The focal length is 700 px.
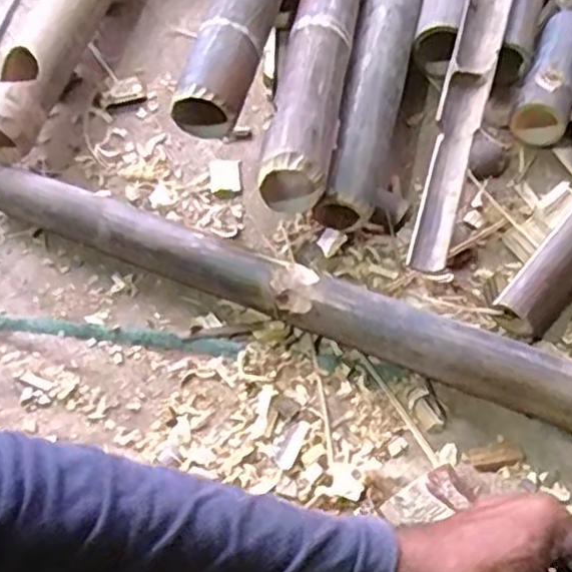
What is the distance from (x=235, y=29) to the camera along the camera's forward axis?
664 millimetres

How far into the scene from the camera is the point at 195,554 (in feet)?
1.080

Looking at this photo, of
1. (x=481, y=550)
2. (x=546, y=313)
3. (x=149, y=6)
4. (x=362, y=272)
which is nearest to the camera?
(x=481, y=550)

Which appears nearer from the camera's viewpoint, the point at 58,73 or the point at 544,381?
the point at 544,381

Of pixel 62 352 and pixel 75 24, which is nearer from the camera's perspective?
pixel 62 352

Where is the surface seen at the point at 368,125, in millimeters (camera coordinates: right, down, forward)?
(80, -154, 682)

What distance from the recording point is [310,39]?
2.258 feet

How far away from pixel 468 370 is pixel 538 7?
45.3cm

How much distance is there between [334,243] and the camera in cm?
69.9

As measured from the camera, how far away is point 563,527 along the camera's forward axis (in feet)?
1.207

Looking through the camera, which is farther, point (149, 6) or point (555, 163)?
point (149, 6)

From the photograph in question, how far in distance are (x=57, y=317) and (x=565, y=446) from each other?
0.484 metres

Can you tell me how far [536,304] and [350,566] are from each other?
0.348 m

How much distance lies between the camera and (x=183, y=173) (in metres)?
0.771

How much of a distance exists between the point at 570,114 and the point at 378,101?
7.91 inches

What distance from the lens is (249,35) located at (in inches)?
26.43

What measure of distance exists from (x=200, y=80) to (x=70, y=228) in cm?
19.6

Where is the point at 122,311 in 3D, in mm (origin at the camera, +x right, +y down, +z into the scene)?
(-158, 25, 690)

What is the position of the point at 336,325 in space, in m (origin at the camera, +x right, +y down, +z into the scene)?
(0.044, 0.034, 0.611)

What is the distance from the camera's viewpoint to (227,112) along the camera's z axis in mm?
636

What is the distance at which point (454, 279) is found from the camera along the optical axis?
66.4cm

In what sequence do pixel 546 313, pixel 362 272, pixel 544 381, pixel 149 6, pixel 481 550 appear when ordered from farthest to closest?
pixel 149 6 > pixel 362 272 > pixel 546 313 > pixel 544 381 > pixel 481 550

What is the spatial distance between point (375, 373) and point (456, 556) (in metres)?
0.292
